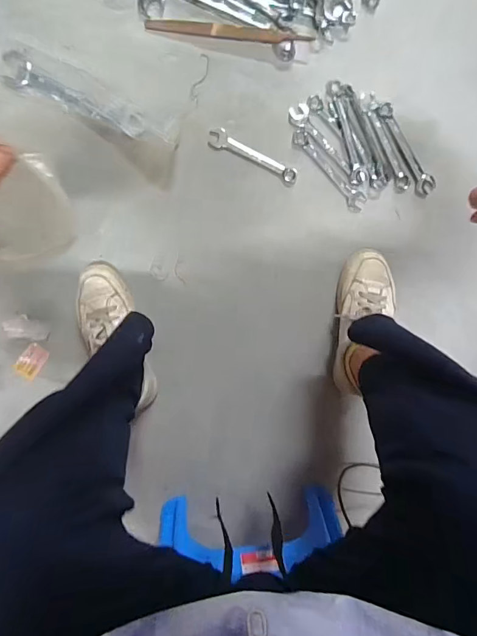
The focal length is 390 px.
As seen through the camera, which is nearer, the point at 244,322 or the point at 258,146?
the point at 258,146

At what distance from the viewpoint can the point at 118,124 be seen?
569 mm

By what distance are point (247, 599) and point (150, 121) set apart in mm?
579

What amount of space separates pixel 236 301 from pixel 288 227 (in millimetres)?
146

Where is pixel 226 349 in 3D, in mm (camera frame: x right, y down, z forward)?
(-20, 54, 667)

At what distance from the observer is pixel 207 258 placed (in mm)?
641

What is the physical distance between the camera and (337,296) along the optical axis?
0.643m

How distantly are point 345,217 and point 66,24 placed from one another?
49.9 centimetres

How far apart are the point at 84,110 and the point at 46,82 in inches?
2.75

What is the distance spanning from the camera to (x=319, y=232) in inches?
24.87

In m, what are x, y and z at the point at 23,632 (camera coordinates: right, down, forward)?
(-0.152, 0.223, 0.277)

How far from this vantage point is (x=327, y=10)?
570mm

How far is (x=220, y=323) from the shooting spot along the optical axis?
0.662 m

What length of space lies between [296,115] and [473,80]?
317 mm

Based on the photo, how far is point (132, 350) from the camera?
0.457m

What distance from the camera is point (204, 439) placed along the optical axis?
25.93 inches

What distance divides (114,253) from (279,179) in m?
0.283

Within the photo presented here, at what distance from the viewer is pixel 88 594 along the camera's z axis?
12.73 inches

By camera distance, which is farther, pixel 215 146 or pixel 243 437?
pixel 243 437

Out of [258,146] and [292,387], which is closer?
[258,146]

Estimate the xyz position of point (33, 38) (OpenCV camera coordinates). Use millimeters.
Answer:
(-296, -404, 566)
